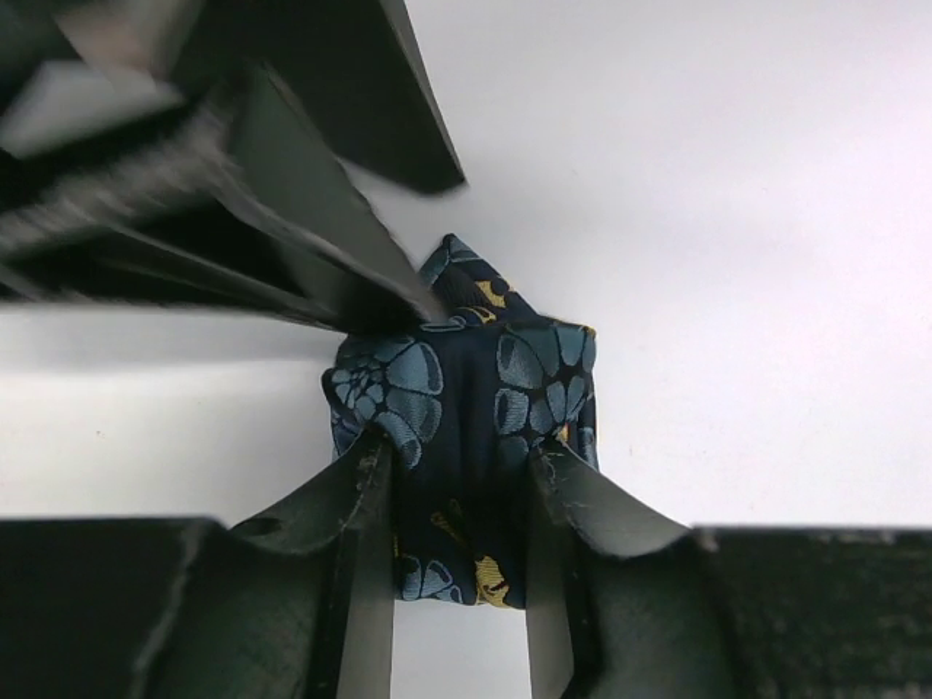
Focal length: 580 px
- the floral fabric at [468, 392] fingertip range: 3 centimeters.
